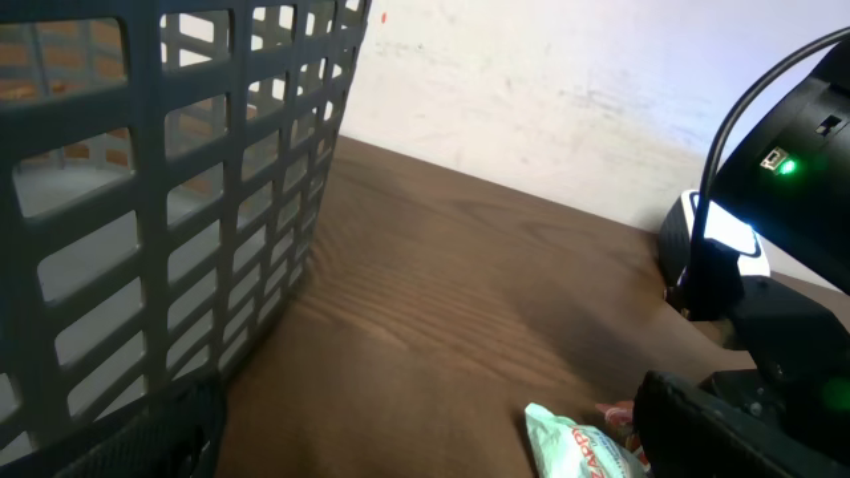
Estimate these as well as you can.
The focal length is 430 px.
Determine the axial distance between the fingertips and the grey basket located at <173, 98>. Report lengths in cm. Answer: That'd be 4cm.
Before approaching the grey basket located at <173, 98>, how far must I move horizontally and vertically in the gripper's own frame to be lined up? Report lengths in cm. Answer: Move the gripper 6cm to the left and 6cm up.
